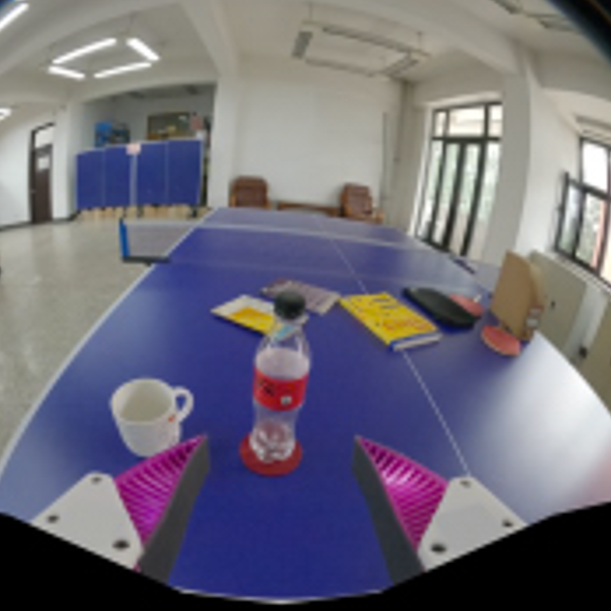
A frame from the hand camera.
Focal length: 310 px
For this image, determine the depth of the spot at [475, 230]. It's roughly 4171 mm from the lens.
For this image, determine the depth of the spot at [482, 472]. It's roughly 388 mm from the lens.
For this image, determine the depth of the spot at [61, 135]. It's roughly 4306 mm from the lens.
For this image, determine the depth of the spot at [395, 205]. It's roughly 6355 mm from the lens.
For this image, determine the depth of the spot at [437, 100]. It's roughly 4251 mm from the lens.
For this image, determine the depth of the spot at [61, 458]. It's roughly 294 mm from the lens.
